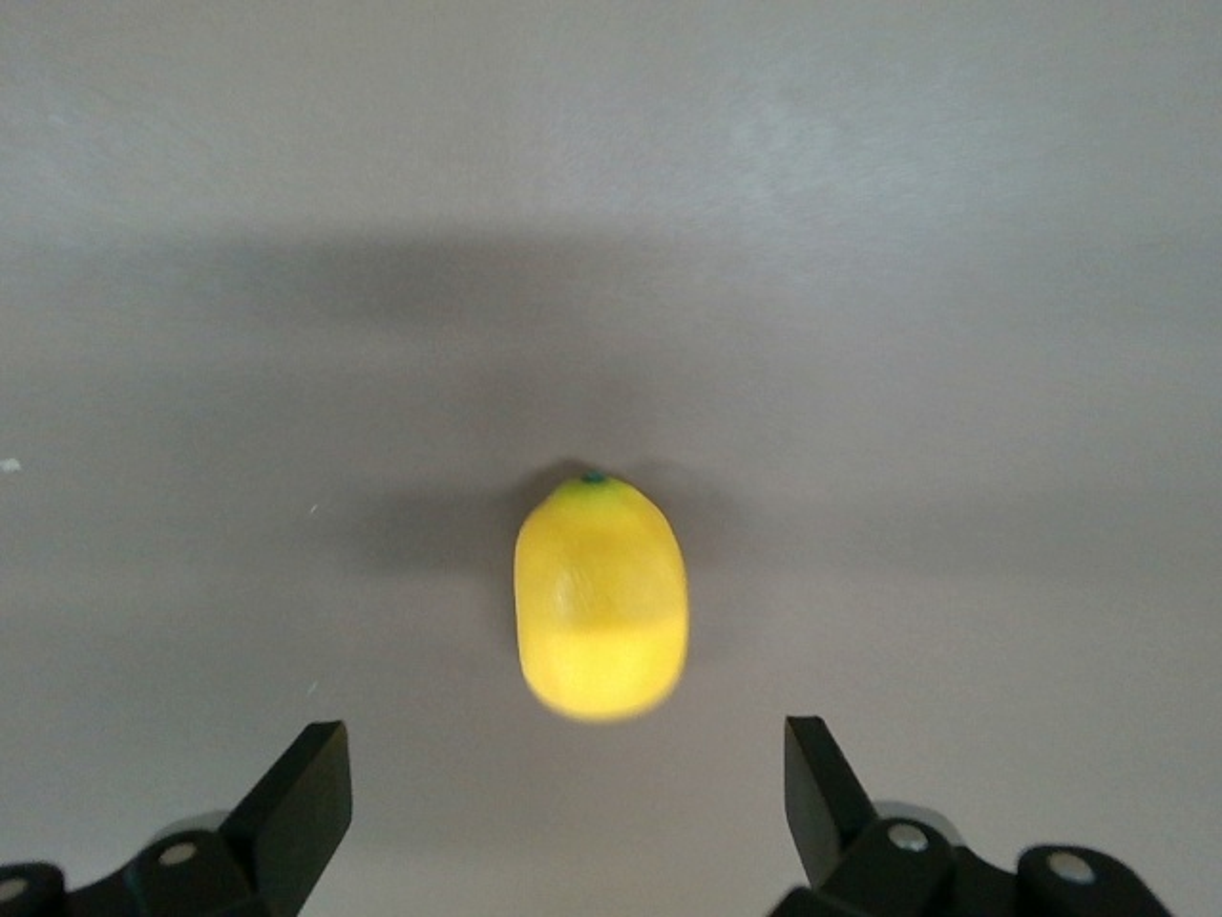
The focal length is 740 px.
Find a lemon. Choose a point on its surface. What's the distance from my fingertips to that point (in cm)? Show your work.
Where the fingertips would meet: pixel (567, 730), depth ≈ 16.4 cm
Lemon: pixel (600, 581), depth ≈ 23.4 cm
Forward = object depth − fingertip depth = 23.4 − 16.4 = 7.0 cm
Right of the fingertips ≈ 0.6 cm
Down from the fingertips ≈ -2.2 cm
Total distance = √(forward² + right² + down²) = √(7.0² + 0.6² + (-2.2)²) = 7.4 cm
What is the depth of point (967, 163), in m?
0.244
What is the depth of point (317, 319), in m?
0.266
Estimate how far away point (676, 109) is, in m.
0.242
